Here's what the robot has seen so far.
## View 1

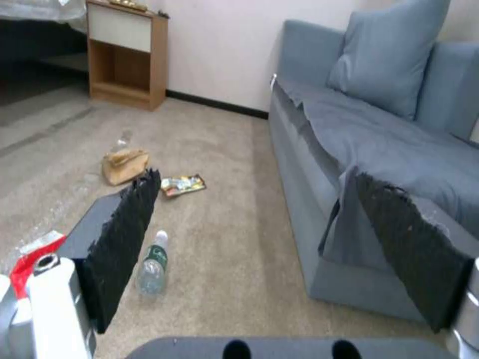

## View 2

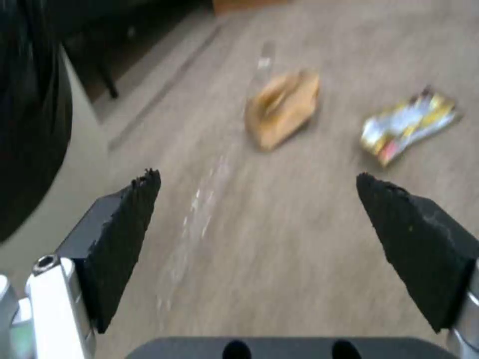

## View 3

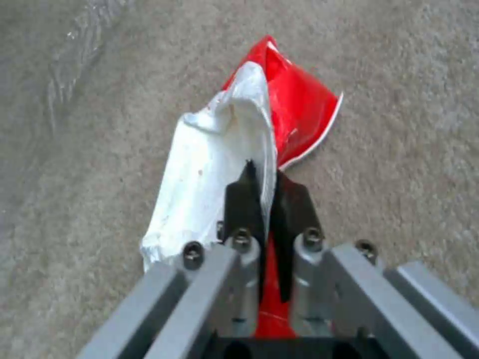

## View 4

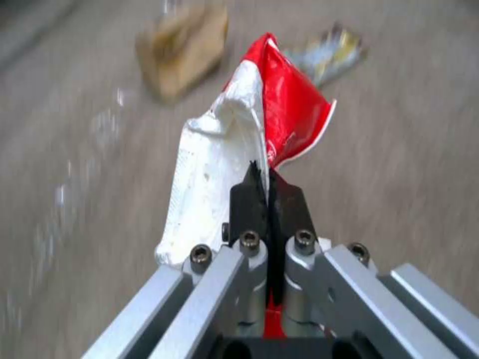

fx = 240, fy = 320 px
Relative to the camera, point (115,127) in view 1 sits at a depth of 50.2 inches.
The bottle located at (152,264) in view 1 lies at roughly 21.3 inches from the camera.
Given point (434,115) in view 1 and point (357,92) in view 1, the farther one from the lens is point (357,92) in view 1.
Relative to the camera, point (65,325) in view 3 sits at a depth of 5.2 inches.
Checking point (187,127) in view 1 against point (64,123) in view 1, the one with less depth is point (64,123) in view 1.
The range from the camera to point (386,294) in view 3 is 2.5 inches.
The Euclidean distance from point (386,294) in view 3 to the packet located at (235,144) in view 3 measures 3.9 inches.
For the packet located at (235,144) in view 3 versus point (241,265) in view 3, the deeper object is the packet located at (235,144) in view 3.
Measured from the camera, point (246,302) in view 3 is 3.4 inches away.
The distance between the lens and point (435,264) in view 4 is 8.8 inches.
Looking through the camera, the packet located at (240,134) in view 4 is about 5.6 inches away.
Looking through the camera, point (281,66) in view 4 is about 5.6 inches away.
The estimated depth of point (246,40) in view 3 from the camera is 8.1 inches.
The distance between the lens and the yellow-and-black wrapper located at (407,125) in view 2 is 16.6 inches.
